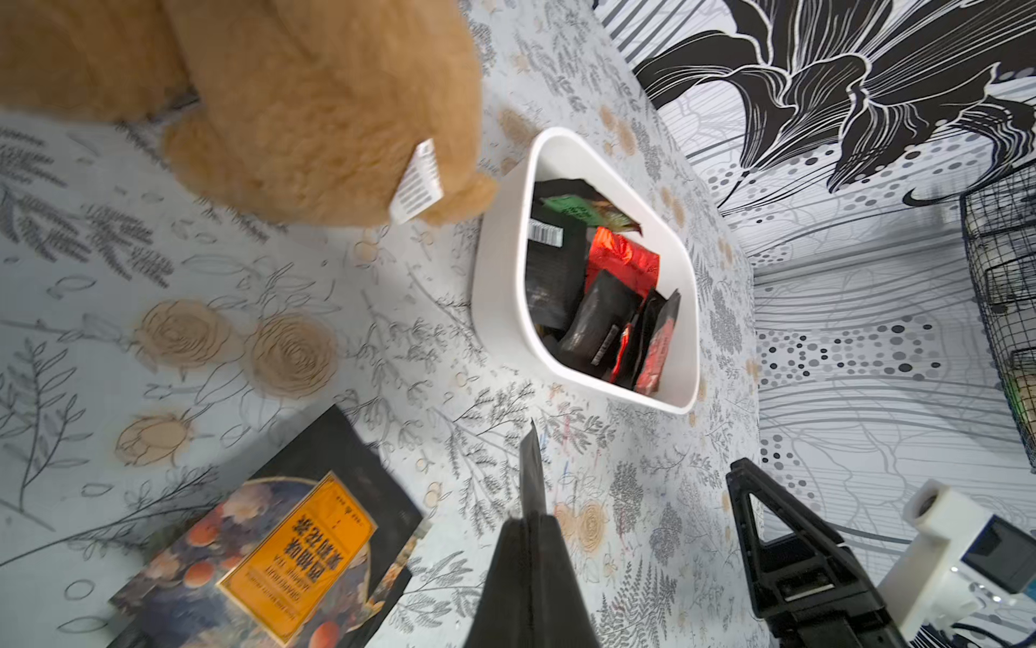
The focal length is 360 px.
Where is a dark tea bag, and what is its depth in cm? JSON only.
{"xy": [559, 248], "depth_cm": 27.7}
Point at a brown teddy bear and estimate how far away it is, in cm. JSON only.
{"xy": [329, 84], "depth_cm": 11.1}
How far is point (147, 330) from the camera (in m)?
0.144
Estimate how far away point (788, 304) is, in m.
0.775
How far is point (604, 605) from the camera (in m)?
0.310
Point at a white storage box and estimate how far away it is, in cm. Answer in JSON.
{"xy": [563, 156], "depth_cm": 26.7}
